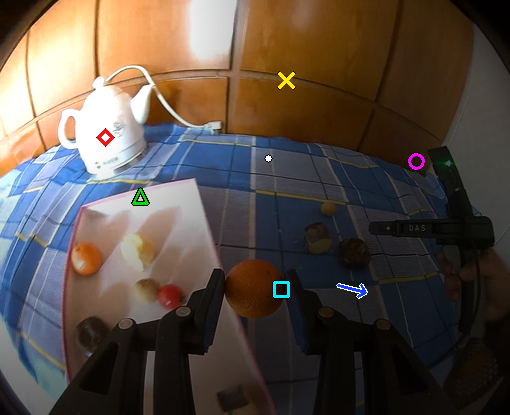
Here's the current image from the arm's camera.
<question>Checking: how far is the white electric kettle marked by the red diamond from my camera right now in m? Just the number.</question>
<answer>0.251</answer>
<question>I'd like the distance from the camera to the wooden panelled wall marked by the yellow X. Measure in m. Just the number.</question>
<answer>0.371</answer>
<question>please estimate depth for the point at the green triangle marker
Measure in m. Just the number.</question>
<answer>0.246</answer>
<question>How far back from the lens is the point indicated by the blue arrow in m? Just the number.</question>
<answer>0.215</answer>
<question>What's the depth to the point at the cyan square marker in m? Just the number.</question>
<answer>0.113</answer>
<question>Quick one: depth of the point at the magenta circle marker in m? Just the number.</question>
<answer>0.513</answer>
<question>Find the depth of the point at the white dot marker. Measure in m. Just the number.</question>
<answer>0.391</answer>
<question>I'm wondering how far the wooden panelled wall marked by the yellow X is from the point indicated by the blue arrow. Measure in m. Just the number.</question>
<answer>0.462</answer>
